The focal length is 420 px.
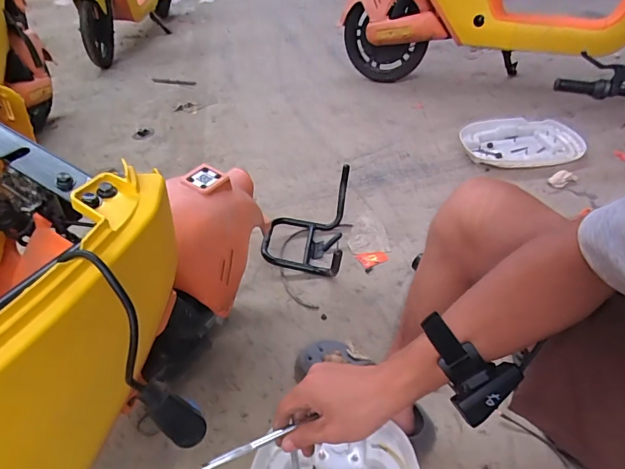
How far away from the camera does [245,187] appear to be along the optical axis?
755 millimetres

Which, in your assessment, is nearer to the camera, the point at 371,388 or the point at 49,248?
the point at 371,388

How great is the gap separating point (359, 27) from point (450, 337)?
195.0 centimetres

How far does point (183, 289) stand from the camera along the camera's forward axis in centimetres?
59.9

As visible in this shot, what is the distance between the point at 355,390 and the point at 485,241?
212 millimetres

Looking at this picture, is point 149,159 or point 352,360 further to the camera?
point 149,159

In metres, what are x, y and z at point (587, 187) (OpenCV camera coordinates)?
(0.796, -0.135, 1.200)

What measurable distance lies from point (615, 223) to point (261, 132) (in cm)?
140.8

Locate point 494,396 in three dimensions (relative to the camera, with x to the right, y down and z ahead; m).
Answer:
(0.171, 0.152, 0.391)

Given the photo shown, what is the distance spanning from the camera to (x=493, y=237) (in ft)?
1.458

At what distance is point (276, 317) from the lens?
0.926m

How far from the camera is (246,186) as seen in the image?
75.8 cm

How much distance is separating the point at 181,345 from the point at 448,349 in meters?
0.435

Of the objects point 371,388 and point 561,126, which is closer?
point 371,388

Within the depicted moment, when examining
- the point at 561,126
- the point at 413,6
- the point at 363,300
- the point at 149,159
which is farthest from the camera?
the point at 413,6

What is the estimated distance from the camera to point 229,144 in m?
1.552

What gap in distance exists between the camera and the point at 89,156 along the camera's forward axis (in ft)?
5.654

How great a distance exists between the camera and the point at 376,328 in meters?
0.879

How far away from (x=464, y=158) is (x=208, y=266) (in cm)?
105.6

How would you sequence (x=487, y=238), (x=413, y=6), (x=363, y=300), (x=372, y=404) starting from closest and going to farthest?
(x=372, y=404) → (x=487, y=238) → (x=363, y=300) → (x=413, y=6)

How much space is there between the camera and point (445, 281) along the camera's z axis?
0.520 metres

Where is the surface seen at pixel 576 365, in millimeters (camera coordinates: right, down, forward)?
(249, 124, 392)

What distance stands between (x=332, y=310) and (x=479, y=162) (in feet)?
2.457
